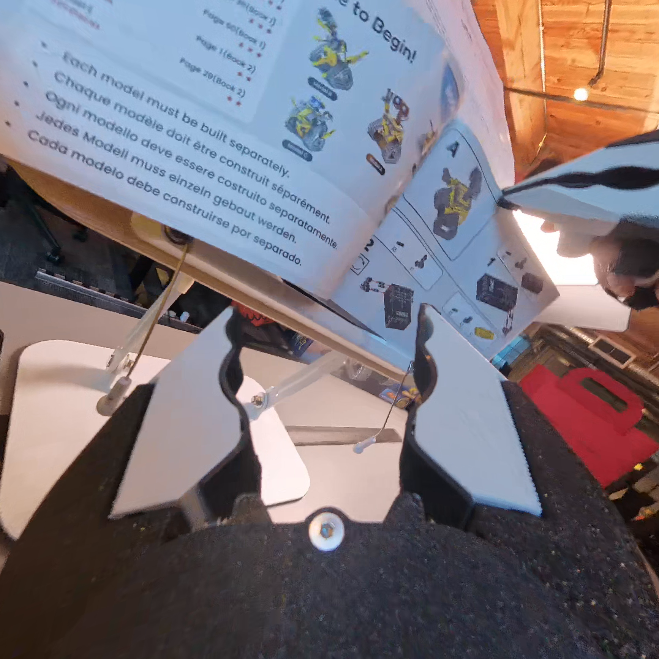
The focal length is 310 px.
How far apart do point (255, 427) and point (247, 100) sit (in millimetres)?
281

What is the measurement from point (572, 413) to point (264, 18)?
3.527 feet

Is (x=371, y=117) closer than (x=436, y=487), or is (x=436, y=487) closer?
(x=436, y=487)

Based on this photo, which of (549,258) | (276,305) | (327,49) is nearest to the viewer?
(327,49)

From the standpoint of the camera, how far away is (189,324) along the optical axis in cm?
171.6

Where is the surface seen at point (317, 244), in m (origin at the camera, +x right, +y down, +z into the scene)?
(-0.006, -0.039, 0.145)

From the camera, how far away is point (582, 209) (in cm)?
18.3

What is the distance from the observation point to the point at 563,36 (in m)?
2.702

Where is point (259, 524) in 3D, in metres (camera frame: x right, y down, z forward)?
(-0.012, 0.035, 0.053)

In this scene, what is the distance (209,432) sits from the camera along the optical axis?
7.4cm

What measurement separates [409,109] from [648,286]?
23.6cm

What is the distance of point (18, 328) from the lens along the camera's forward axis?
0.796ft

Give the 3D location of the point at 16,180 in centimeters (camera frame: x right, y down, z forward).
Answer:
(-135.1, -63.8, 137.3)

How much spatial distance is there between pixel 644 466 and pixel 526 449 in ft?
22.108

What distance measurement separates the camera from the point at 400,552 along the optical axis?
4.8 cm

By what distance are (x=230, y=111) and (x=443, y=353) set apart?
0.411ft

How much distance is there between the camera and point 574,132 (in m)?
3.383

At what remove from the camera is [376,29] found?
0.431 feet

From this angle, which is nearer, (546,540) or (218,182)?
(546,540)

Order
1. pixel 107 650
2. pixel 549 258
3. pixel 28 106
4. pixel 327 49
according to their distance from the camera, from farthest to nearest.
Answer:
pixel 549 258 → pixel 327 49 → pixel 28 106 → pixel 107 650

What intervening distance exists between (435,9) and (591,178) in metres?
0.172

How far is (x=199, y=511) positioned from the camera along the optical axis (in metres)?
0.062
